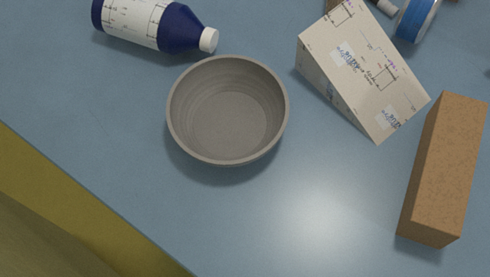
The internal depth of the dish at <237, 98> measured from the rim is 1.8in.
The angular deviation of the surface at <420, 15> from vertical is 38 deg.
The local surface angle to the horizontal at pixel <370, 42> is 26 deg.
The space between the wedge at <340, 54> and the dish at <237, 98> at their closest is 1.7in.
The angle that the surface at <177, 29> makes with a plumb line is 46 deg.
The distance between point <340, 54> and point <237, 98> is 5.4in.
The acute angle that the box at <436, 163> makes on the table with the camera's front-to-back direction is 26 deg.
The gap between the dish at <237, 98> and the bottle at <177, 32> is 0.8in.
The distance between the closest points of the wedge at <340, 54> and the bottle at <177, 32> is 4.0in.
